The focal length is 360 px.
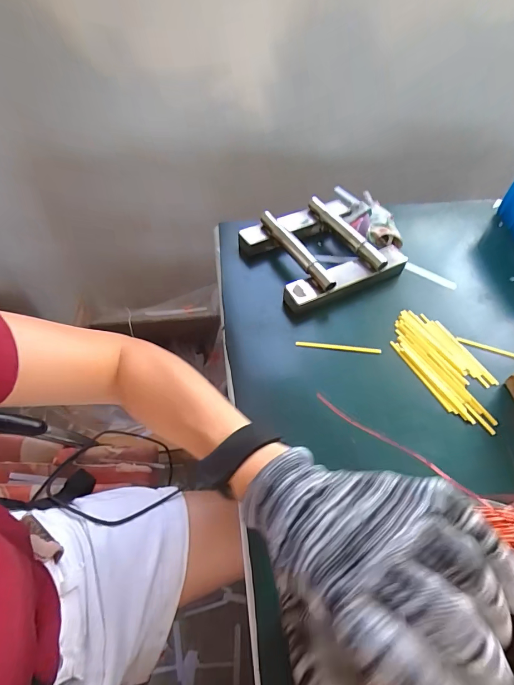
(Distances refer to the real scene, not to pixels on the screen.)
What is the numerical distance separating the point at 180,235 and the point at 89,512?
971 millimetres

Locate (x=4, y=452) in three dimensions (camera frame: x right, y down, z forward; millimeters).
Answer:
(-438, 191, 618)

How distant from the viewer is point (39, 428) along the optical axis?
0.541 metres

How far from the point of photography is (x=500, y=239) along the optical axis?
0.617m

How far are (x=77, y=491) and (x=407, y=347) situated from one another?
501 millimetres

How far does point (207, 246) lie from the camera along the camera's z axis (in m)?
1.191

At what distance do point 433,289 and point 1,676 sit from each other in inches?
23.68

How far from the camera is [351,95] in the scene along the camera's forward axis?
1051mm

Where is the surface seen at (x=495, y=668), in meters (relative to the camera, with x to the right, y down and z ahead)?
(0.087, 0.119, 0.129)

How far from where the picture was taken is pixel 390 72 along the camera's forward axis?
947 mm

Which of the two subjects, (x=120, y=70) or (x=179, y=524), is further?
(x=120, y=70)

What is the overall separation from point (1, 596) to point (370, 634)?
246 mm

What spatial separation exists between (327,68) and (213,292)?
0.656 m

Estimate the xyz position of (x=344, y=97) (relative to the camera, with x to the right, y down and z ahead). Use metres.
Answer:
(0.259, -0.725, 1.054)

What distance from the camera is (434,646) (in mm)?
125

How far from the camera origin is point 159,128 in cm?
94.9

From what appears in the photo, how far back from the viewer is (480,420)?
40.4 cm

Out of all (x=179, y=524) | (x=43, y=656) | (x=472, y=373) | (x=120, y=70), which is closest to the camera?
(x=43, y=656)

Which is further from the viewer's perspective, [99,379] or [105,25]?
[105,25]

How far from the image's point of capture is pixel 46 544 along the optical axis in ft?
1.214

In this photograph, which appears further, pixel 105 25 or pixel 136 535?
pixel 105 25

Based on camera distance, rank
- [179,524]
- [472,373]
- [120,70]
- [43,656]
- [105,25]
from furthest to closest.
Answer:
[120,70], [105,25], [179,524], [472,373], [43,656]

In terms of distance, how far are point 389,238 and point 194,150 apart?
72.0 cm
